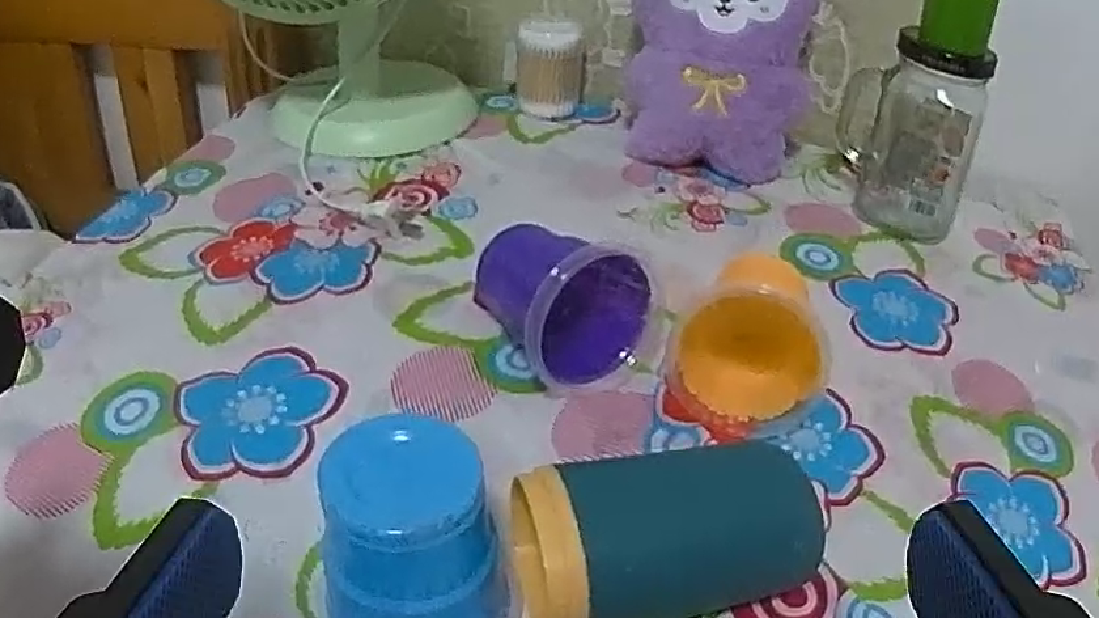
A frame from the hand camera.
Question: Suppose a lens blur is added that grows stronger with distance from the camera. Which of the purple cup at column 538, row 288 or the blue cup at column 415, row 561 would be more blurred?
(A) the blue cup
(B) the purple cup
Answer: (B)

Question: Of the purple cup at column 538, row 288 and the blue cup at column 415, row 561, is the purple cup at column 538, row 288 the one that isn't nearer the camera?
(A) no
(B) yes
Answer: (B)

